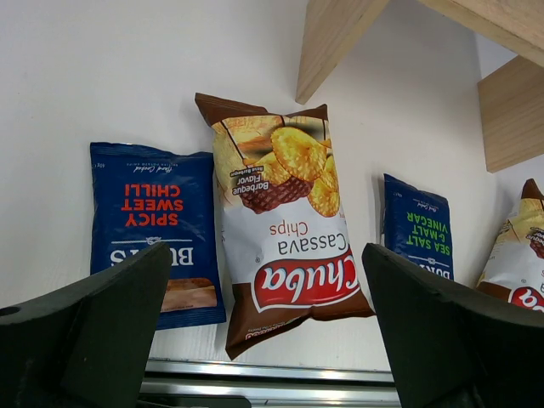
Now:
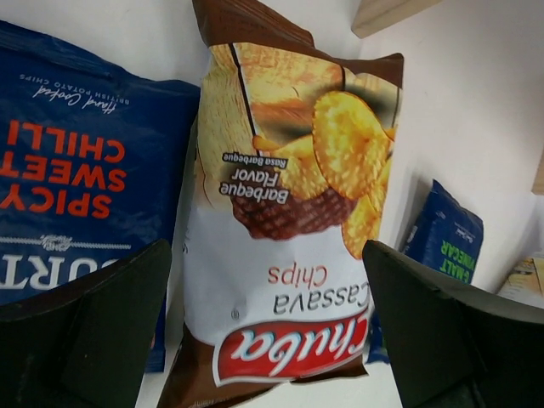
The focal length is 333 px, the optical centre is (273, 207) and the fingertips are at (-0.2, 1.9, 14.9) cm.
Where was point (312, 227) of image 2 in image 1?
[288, 199]
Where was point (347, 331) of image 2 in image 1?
[337, 268]
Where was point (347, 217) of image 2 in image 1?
[309, 191]
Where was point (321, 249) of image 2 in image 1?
[298, 211]
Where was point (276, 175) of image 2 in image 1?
[259, 175]
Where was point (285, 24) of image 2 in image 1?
[248, 106]
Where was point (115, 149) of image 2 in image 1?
[174, 189]
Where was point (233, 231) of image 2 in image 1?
[245, 214]
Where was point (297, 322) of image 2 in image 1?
[298, 260]
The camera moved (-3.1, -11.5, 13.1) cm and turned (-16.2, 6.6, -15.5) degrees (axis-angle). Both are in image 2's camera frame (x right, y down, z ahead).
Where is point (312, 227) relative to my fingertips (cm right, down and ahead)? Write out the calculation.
Same point in image 1: (288, 199)
Lens distortion: small
Without the rotation = (288, 199) rotated by (16.2, -6.6, 15.5) degrees = (264, 102)
Shift in y = 102 − 227 = -125 px
Pixels from centre = 102 − 207 = -105 px
Depth = (focal length × move down − pixels from centre × move ahead) / shift = (333 × (-11.5) − (-105) × 13.1) / (-125) = (-3829.5 − (-1375.5)) / (-125) = -2454 / (-125) = 19.6 cm
Right of the camera = (x − centre x) × depth / focal length = (312 − 273) × 19.6 / 333 = 2.3 cm
Down from the camera = (y − centre y) × depth / focal length = (227 − 207) × 19.6 / 333 = 1.2 cm
Offset = (right, down, depth) − fingertips = (2.3, 1.2, 19.6) − (-0.2, 1.9, 14.9) = (2.5, -0.7, 4.7) cm
Between the fingers? no
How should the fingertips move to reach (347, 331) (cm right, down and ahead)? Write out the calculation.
Same point in image 1: (337, 268)
Lens distortion: small
Without the rotation = (337, 268) rotated by (16.2, -6.6, 15.5) degrees = (292, 183)
Shift in y = 183 − 331 = -148 px
Pixels from centre = 183 − 207 = -24 px
Depth = (focal length × move down − pixels from centre × move ahead) / shift = (333 × (-11.5) − (-24) × 13.1) / (-148) = (-3829.5 − (-314.4)) / (-148) = -3515.1 / (-148) = 23.8 cm
Right of the camera = (x − centre x) × depth / focal length = (347 − 273) × 23.8 / 333 = 5.3 cm
Down from the camera = (y − centre y) × depth / focal length = (331 − 207) × 23.8 / 333 = 8.9 cm
Offset = (right, down, depth) − fingertips = (5.3, 8.9, 23.8) − (-0.2, 1.9, 14.9) = (5.5, 7.0, 8.9) cm
Between the fingers? no
